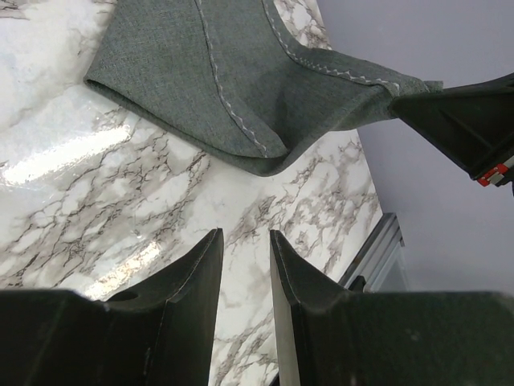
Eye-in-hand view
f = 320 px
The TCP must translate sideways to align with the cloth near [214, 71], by 4.6 cm to the left.
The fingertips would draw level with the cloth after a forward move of 26.8 cm.
